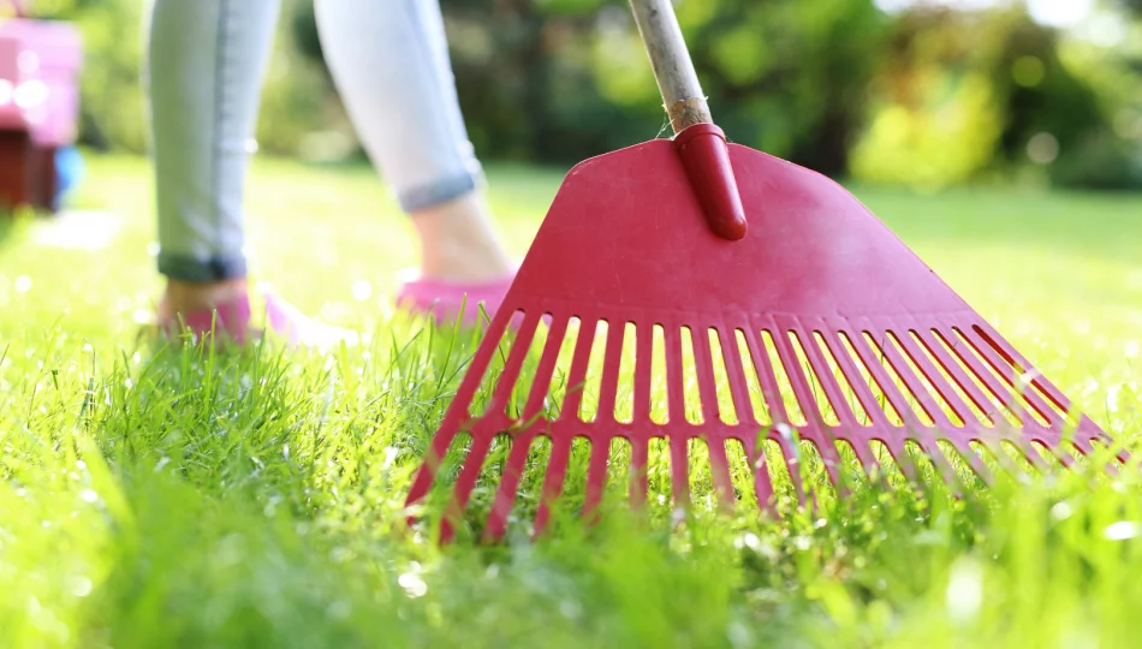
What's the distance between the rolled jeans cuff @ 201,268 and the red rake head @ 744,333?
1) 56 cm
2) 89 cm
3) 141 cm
1
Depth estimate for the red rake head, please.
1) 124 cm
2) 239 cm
1
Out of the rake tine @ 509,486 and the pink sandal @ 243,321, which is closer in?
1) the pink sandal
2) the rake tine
2
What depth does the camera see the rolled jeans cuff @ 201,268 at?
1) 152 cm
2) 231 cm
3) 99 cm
1
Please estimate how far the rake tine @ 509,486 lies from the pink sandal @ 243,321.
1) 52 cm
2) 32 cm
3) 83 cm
1
